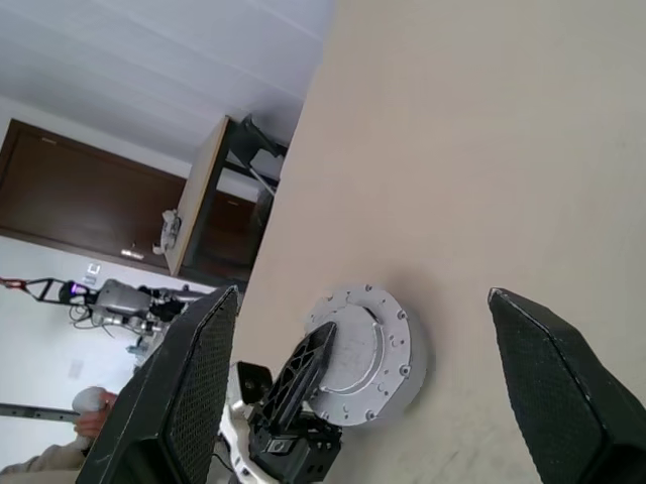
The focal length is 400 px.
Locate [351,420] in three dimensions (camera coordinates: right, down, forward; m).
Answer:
(0.020, 0.106, 0.233)

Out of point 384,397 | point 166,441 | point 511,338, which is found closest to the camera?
point 166,441

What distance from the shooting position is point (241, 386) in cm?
28.3

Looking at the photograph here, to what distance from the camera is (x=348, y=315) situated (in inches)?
10.28

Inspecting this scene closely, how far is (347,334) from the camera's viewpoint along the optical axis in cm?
25.5

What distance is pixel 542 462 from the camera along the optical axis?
77mm

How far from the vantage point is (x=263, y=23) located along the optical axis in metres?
0.878

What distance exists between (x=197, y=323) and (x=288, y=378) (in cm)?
19.1

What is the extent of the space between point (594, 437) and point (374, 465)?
0.213 metres

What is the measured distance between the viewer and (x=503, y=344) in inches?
3.76

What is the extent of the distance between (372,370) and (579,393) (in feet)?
0.580

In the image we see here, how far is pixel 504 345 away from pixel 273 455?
0.201 m

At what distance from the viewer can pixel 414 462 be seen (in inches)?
8.69

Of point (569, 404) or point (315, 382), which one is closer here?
point (569, 404)

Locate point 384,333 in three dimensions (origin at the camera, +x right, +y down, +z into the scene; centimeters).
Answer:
(4.1, 5.7, 24.5)

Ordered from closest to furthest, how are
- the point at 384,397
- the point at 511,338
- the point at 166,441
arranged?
the point at 166,441 → the point at 511,338 → the point at 384,397

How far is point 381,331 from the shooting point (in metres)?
0.246

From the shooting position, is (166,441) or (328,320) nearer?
(166,441)

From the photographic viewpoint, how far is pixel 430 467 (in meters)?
0.211

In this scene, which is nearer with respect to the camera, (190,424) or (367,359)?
(190,424)

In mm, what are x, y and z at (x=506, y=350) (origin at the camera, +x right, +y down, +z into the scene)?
(45, 26, 94)

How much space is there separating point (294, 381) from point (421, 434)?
0.079 meters
